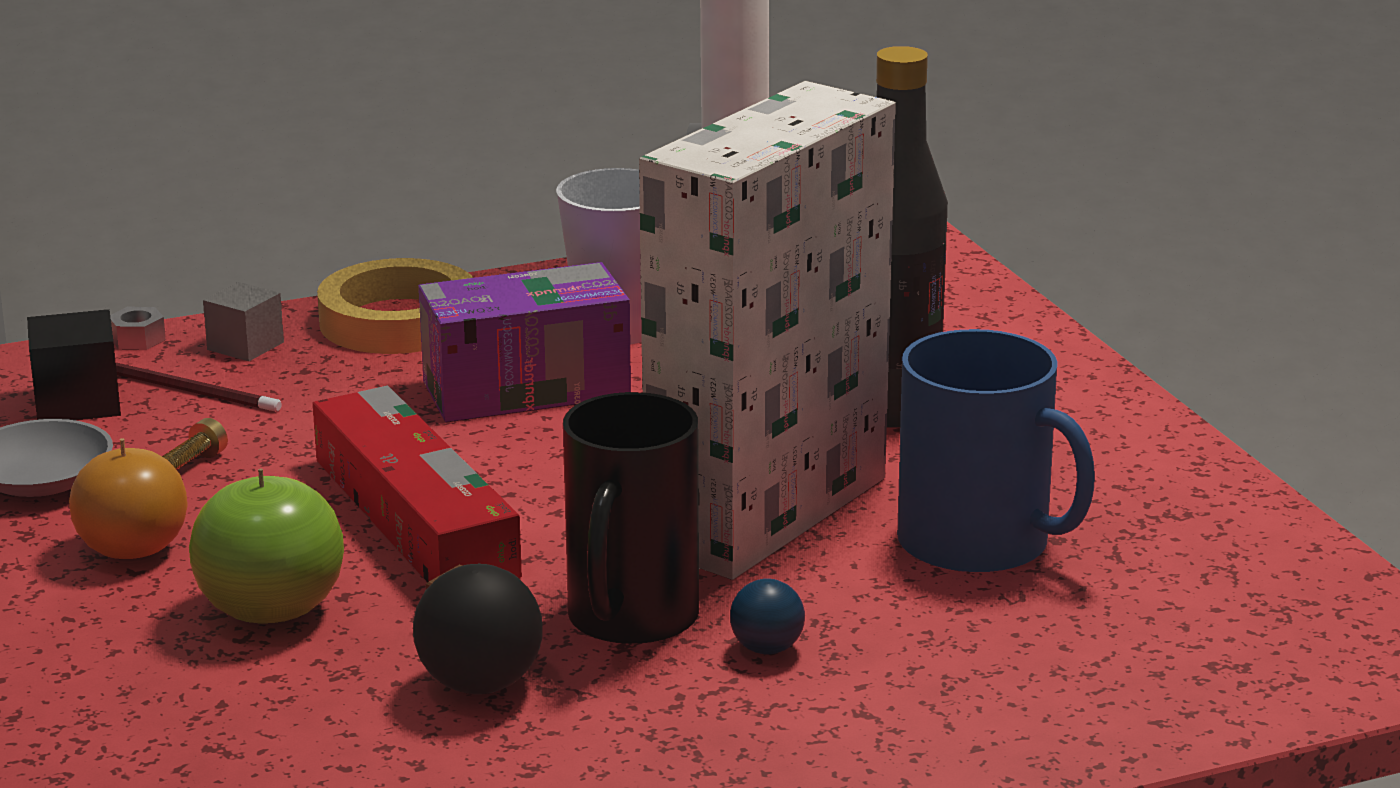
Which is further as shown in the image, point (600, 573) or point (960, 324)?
point (960, 324)

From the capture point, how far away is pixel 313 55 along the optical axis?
4657mm

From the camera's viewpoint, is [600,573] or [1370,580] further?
[1370,580]

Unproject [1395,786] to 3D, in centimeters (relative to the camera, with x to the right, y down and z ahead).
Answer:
(66.2, 37.3, 266.1)

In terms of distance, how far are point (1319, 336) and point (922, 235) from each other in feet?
6.706

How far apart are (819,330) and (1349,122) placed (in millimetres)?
2962

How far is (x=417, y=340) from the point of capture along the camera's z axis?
182.8 centimetres

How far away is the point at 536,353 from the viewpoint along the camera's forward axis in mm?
1734

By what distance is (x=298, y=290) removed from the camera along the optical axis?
147.92 inches

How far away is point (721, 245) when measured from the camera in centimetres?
147.0

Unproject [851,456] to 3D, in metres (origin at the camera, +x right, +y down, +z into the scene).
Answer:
(0.088, 0.036, 1.623)

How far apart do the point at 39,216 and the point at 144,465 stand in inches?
100.31

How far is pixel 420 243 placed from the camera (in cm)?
390.6

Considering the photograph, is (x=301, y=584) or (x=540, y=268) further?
(x=540, y=268)

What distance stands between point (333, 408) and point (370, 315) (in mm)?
176

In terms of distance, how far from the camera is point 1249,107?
4404 millimetres

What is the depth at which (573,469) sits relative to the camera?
1463 mm

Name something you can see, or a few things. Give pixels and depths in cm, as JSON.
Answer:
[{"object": "cube", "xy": [243, 321], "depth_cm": 180.7}, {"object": "nut", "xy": [137, 328], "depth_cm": 182.9}]
